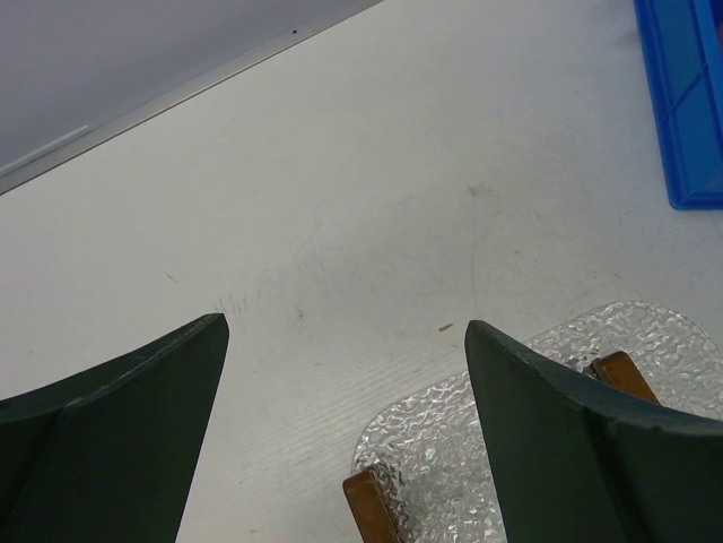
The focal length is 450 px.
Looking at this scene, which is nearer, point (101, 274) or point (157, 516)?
point (157, 516)

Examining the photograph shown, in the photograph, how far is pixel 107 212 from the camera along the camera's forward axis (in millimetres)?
453

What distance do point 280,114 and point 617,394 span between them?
1.458 feet

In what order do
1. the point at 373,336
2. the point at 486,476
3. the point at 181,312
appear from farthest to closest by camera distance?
1. the point at 181,312
2. the point at 373,336
3. the point at 486,476

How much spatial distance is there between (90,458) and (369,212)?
351mm

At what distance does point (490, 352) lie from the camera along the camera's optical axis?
120 millimetres

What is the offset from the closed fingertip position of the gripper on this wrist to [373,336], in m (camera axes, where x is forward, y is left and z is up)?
(0.225, -0.017, -0.033)

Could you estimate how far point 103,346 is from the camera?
1.330 ft

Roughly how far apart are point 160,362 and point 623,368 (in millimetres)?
261

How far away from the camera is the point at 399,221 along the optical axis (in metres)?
0.405

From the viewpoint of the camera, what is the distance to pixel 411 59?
46.2 cm

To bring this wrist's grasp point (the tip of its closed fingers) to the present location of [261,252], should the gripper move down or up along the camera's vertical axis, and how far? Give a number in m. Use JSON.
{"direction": "up", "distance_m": 0.039}

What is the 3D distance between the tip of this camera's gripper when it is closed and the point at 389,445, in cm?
22.7

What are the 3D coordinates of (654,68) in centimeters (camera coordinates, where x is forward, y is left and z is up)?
(40.5, -27.3, 19.2)

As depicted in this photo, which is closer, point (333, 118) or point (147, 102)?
point (333, 118)

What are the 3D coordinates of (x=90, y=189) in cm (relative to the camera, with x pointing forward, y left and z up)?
(46.5, 28.4, 9.2)

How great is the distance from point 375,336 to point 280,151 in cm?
21.3

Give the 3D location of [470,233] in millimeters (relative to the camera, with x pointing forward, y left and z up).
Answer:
(392, -98, 38)

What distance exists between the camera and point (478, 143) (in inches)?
16.51

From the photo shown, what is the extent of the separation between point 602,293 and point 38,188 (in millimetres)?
568

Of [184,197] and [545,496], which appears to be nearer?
[545,496]

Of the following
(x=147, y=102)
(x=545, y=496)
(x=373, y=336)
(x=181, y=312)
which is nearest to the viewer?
(x=545, y=496)

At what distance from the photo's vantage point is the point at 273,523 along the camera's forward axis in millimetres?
338

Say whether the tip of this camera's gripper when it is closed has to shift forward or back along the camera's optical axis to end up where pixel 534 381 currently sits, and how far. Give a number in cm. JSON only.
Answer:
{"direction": "back", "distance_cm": 5.9}

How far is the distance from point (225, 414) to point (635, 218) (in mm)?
384

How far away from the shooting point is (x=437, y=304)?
0.375 meters

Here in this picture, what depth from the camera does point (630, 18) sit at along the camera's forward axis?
44.1cm
